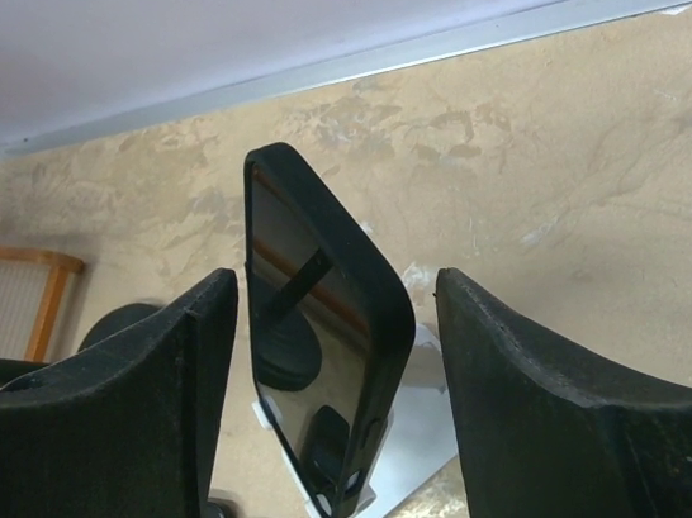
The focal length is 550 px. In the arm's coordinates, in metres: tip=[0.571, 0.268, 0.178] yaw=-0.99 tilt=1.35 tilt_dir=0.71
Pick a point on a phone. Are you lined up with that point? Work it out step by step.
Phone: at (327, 328)
Where the gripper would land if lowered straight down: (336, 279)
Error right in the picture: about -0.003 m
Error up in the picture: about -0.014 m
Picture right, in the arm's axes = (cos(yaw), sin(yaw)) = (cos(-0.99), sin(-0.99)) = (0.549, -0.836)
Picture up, in the arm's axes = (-sin(yaw), cos(yaw)) = (0.836, 0.549)
Move = error right * picture right + error up * picture up = -0.003 * (0.549, -0.836) + (-0.014) * (0.836, 0.549) = (-0.013, -0.005) m
New position = tip + move = (0.571, 0.268) + (-0.013, -0.005) = (0.558, 0.263) m
Length of the move = sqrt((-0.013)^2 + (-0.005)^2) = 0.014 m
Lined up (within 0.02 m)? 0.014 < 0.02, so yes
